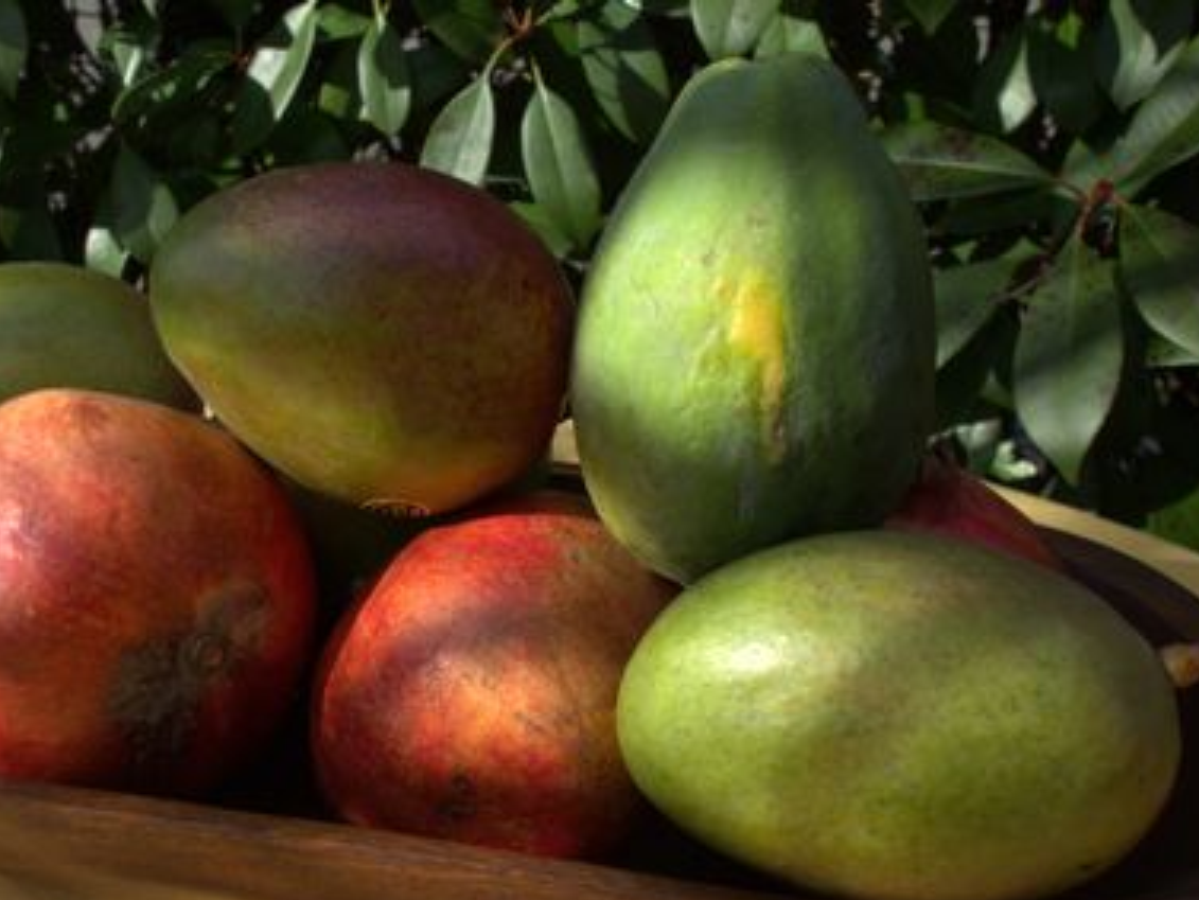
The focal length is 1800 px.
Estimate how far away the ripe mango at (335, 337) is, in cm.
58.9
